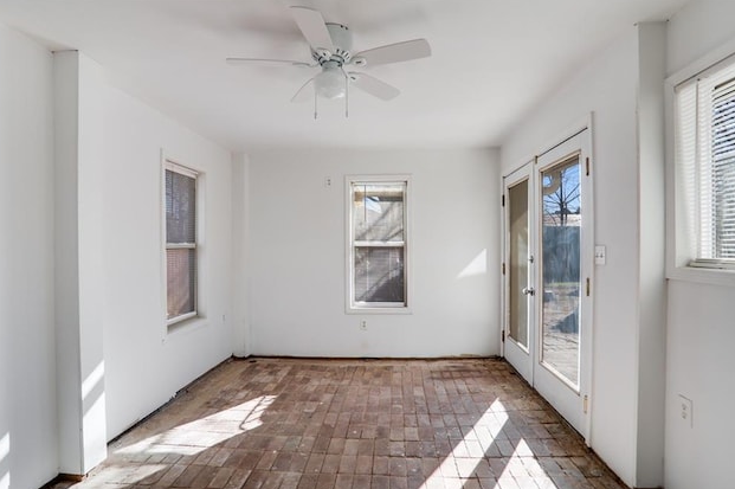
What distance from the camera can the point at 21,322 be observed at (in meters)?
1.89

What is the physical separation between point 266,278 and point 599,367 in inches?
134

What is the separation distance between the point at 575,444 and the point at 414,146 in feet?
10.1

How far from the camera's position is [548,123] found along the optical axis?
113 inches

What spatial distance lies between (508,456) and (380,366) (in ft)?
6.14

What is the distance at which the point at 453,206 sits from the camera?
165 inches

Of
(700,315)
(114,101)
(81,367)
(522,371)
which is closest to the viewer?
(700,315)

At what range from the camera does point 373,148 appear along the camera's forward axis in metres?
4.15

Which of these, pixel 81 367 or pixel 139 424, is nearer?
pixel 81 367

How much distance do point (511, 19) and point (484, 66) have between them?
1.56 ft

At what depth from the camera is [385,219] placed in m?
4.32

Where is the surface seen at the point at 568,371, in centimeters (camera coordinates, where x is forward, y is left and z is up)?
(266, -151, -95)

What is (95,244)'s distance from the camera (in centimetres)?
220

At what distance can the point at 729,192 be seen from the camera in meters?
1.58

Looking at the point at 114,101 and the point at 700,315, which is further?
the point at 114,101

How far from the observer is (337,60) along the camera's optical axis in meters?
1.99

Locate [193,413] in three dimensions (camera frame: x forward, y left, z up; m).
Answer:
(2.89, 1.41, -1.37)

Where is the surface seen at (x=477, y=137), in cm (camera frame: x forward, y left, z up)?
(377, -117, 113)

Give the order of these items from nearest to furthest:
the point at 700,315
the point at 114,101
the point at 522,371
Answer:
the point at 700,315
the point at 114,101
the point at 522,371

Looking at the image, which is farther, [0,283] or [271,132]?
[271,132]

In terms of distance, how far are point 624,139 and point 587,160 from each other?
37cm

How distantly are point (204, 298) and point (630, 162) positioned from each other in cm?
375

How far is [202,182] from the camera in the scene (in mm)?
3727
